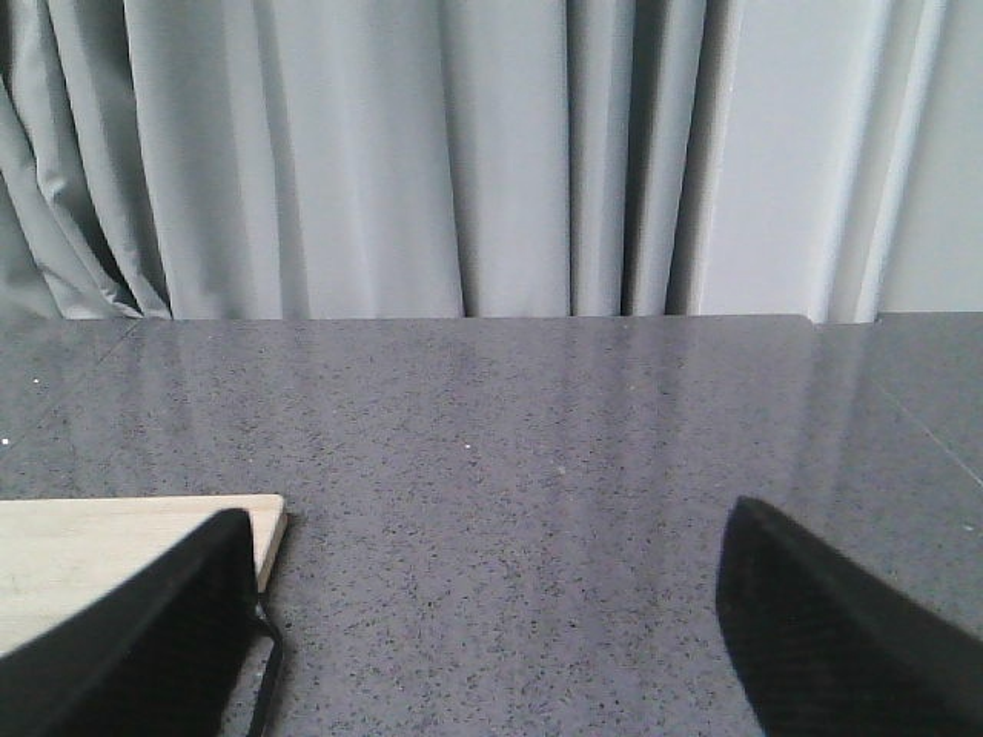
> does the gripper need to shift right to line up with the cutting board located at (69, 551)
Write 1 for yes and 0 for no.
0
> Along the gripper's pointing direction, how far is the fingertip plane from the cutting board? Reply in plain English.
10.2 inches or so.
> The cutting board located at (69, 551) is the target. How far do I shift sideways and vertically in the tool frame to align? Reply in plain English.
It's 9.2 inches to the left and 7.1 inches down.
